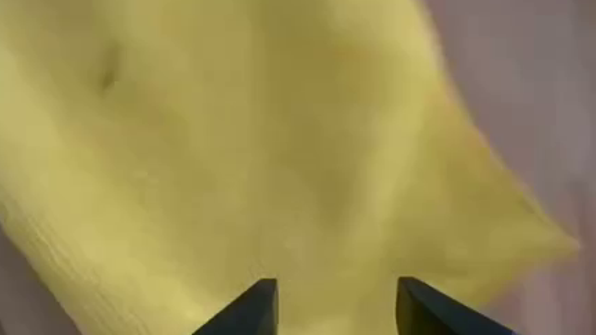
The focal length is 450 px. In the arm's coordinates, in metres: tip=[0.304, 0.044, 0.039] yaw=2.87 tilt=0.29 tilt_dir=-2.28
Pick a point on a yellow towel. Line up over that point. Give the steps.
Yellow towel: at (203, 127)
Going straight down, the gripper lands at: (311, 259)
Error right in the image ~ -0.036 m
Error up in the image ~ 0.045 m
Image right, in the arm's axes = (cos(yaw), sin(yaw)) = (cos(2.87), sin(2.87)) = (-0.963, 0.268)
Image up, in the arm's axes = (-sin(yaw), cos(yaw)) = (-0.268, -0.963)
Move = error right * image right + error up * image up = -0.036 * (-0.963, 0.268) + 0.045 * (-0.268, -0.963) = (0.023, -0.053) m
Target = tip + move = (0.304, 0.044) + (0.023, -0.053) = (0.327, -0.009) m
Length of the move = sqrt(0.023**2 + (-0.053)**2) = 0.058 m
Lined up before the move (within 0.02 m)? 0.058 >= 0.02, so no
